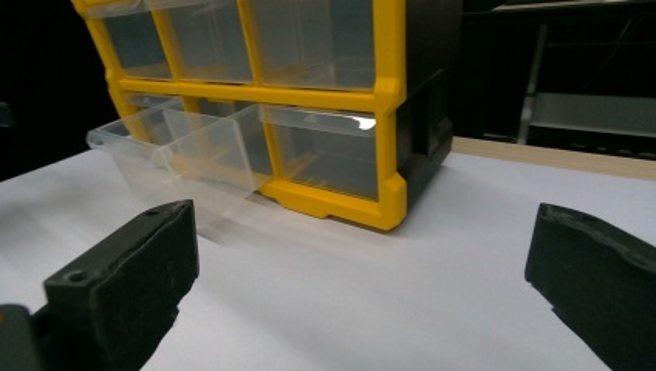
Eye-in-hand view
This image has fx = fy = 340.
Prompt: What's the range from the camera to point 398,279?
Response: 242 millimetres.

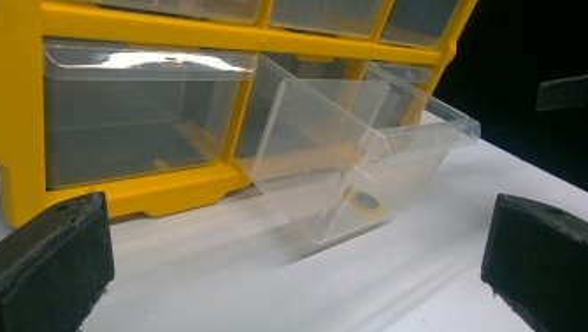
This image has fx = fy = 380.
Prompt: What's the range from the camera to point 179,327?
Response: 179 millimetres.

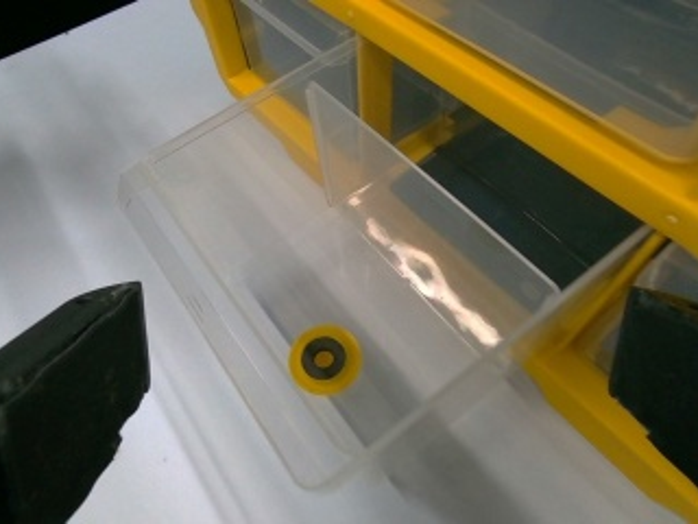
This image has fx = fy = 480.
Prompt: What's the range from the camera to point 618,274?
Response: 141 millimetres.

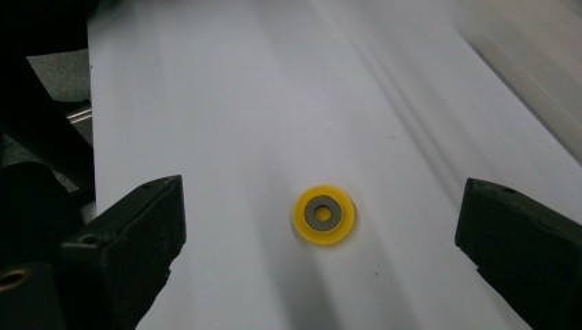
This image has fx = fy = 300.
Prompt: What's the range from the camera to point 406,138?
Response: 162 millimetres.

